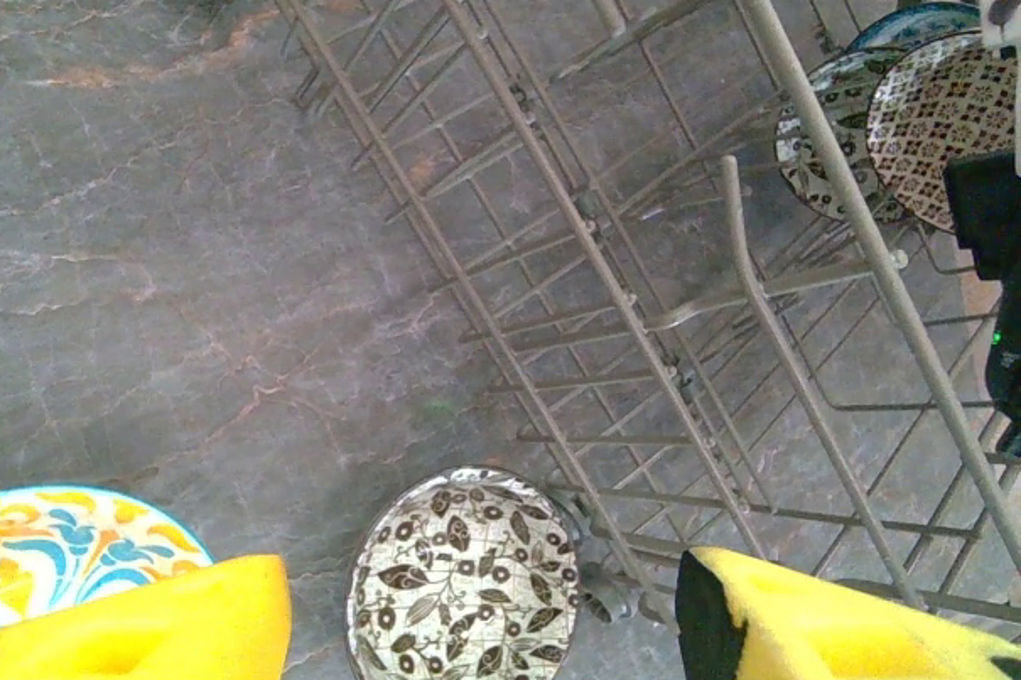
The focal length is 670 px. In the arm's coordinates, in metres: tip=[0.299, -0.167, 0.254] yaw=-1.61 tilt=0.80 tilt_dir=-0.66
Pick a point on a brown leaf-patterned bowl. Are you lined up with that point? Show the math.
Brown leaf-patterned bowl: at (463, 599)
Going straight down, the gripper lands at: (213, 497)
Gap right in the picture ≈ 0.120 m
Gap up in the picture ≈ -0.055 m
Picture right, in the arm's axes = (cos(yaw), sin(yaw)) = (cos(-1.61), sin(-1.61)) = (-0.039, -0.999)
Picture up, in the arm's axes = (-sin(yaw), cos(yaw)) = (0.999, -0.039)
Move = gap right × picture right + gap up × picture up = 0.120 × (-0.039, -0.999) + (-0.055) × (0.999, -0.039) = (-0.060, -0.118) m
Goal = tip + move = (0.299, -0.167) + (-0.060, -0.118) = (0.239, -0.285) m
Distance to move = √((-0.060)² + (-0.118)²) = 0.132 m
Lined up (within 0.02 m)? 0.132 ≥ 0.02, so no
